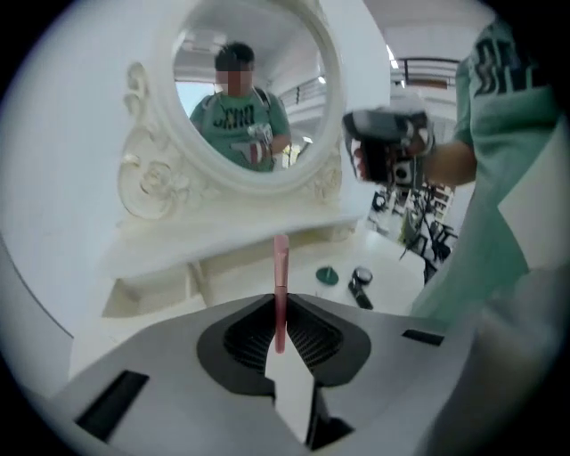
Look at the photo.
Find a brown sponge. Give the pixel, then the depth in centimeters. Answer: Not in the image.
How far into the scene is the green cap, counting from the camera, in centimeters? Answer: 27.8
